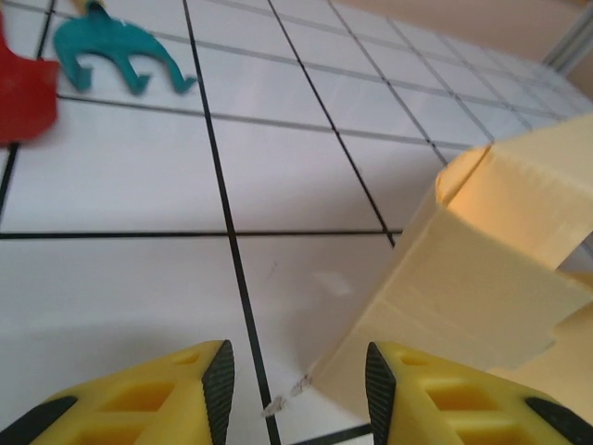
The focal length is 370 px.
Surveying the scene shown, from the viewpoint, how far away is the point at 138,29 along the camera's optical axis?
0.27 meters

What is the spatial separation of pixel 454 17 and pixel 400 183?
493 millimetres

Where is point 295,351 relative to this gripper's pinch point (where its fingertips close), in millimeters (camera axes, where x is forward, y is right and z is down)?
(65, -1, 21)

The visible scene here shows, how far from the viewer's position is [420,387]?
6.8cm

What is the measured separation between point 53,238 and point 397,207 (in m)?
0.20

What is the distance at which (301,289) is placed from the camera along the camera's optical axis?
181 mm

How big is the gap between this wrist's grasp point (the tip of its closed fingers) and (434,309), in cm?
3.9

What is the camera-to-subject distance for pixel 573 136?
136 mm

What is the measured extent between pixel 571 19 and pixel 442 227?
2.810ft

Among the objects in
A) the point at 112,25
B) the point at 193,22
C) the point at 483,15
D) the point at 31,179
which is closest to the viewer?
the point at 31,179

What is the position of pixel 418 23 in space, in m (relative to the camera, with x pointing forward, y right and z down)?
(0.592, 0.201, -0.327)

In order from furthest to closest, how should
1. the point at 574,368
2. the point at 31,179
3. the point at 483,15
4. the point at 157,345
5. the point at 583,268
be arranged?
the point at 483,15 → the point at 583,268 → the point at 574,368 → the point at 31,179 → the point at 157,345

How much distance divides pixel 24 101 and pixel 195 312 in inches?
5.59

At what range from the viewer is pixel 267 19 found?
1.267 ft

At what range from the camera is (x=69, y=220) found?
0.16 metres

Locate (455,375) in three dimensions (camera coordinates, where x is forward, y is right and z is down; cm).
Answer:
(7.1, 3.2, 3.0)

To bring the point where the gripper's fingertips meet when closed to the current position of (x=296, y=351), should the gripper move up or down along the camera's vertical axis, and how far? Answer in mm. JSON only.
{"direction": "down", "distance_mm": 21}

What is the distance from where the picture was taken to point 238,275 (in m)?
0.17

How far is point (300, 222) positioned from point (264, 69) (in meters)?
0.17

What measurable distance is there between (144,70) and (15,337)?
192 millimetres

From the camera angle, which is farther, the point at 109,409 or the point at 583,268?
the point at 583,268

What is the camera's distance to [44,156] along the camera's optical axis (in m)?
0.18

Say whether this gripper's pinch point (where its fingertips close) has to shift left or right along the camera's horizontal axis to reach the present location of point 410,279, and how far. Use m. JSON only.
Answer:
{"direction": "right", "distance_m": 0.030}

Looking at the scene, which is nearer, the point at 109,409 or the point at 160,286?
the point at 109,409

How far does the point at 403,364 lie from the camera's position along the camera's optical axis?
77 mm

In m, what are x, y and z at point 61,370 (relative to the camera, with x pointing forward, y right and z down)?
(0.125, -0.080, 0.050)

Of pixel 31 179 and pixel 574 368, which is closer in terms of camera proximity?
pixel 31 179
